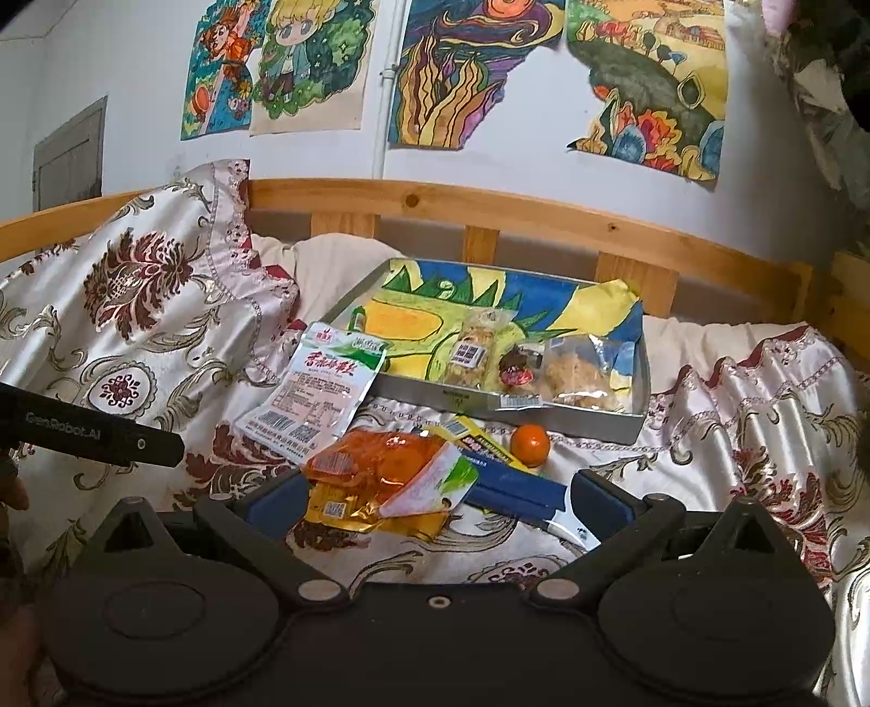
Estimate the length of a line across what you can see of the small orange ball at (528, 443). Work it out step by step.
True size ≈ 3.3 cm
Endpoints: (511, 435), (549, 454)
Size in pixels = √((549 − 511)² + (454 − 435)²) = 42 px
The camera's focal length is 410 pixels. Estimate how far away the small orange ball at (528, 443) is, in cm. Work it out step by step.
Distance from the camera = focal length × true size ÷ size in pixels = 410 × 3.3 ÷ 42 = 32.2 cm
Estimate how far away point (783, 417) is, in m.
0.263
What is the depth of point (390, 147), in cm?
58.1
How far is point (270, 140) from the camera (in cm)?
62.7
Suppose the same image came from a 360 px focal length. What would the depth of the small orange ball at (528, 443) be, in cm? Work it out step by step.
Distance from the camera = focal length × true size ÷ size in pixels = 360 × 3.3 ÷ 42 = 28.3 cm
